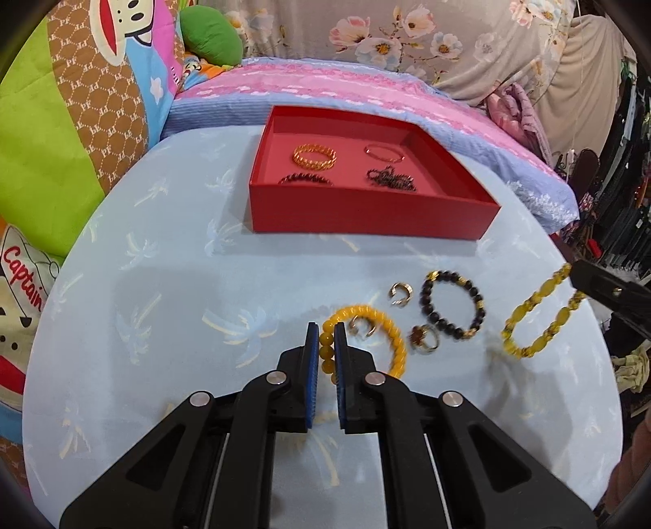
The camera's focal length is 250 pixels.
Question: Compute the depth of pixel 237,210 in camera coordinates. (in millimeters) Tell me briefly.
Answer: From the viewpoint of this photo, pixel 237,210 is 223 millimeters away.

Question: Pixel 338,439 — depth in millimeters? Tell me briefly.
Answer: From where the picture was taken, pixel 338,439 is about 115 millimeters away.

Question: Is pixel 322,280 less than 400 millimeters from the camera?
Answer: Yep

Question: What distance is pixel 276,192 from the camera at in millimeters? Tell me briefly.
Answer: From where the picture was taken, pixel 276,192 is about 175 millimeters away.

Question: Let me check the distance from pixel 238,291 to pixel 276,192. (in millimeters) Tell me briefly.
Answer: Pixel 238,291 and pixel 276,192 sit about 76 millimeters from each other.

